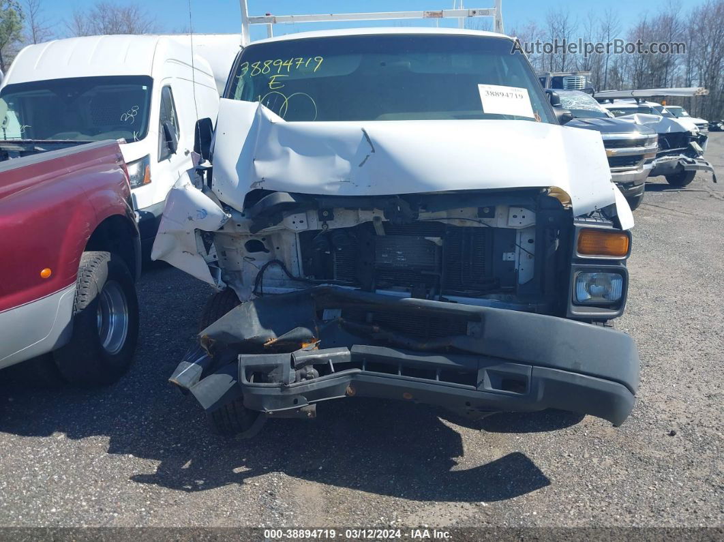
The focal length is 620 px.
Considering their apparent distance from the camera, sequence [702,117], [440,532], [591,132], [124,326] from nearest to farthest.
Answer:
1. [440,532]
2. [591,132]
3. [124,326]
4. [702,117]

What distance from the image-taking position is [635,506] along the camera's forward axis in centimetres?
280

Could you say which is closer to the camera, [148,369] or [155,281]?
[148,369]

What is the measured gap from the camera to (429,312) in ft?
9.36

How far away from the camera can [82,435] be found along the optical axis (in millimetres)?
3418

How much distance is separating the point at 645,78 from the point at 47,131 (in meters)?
45.7

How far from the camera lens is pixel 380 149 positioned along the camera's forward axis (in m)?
3.02

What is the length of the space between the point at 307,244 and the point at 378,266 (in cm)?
40

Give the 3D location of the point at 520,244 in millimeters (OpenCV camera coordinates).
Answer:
(805, -135, 3154)

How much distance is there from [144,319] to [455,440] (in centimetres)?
294

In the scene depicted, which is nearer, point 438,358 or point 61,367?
point 438,358

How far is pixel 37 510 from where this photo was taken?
2785 mm

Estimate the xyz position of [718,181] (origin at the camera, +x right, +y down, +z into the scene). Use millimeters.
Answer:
(7927, -1987, 13820)

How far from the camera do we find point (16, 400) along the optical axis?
382 cm

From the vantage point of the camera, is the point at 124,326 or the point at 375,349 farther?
the point at 124,326

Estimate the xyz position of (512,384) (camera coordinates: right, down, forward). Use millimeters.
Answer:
(679, 515, 2807)

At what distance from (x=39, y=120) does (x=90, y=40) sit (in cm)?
123

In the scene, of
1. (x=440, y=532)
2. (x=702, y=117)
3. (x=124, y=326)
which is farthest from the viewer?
(x=702, y=117)

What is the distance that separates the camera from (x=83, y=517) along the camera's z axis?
8.98 feet

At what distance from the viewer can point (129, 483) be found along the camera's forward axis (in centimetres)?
298

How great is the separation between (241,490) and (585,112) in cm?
1022

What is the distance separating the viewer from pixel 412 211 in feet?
9.77

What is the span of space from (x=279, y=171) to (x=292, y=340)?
2.82 ft
